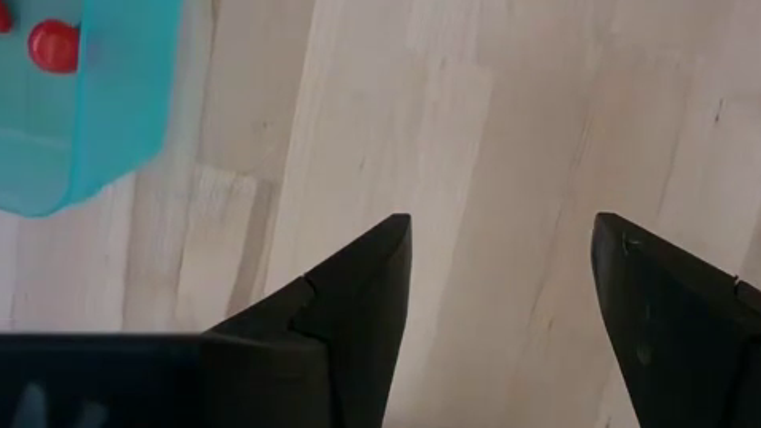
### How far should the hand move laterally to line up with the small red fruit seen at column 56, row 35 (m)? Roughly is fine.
Just about 0.20 meters left.

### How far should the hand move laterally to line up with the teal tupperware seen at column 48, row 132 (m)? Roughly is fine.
Just about 0.23 meters left.

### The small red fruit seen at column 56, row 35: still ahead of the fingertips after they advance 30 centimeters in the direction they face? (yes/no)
No

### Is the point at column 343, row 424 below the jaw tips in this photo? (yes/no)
Yes.

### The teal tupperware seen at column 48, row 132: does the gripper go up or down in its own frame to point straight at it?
Go down.

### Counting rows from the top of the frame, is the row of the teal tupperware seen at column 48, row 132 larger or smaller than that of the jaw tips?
The row number is smaller for the teal tupperware seen at column 48, row 132.

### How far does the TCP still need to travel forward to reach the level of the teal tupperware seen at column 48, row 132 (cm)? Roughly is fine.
Approximately 16 centimeters.

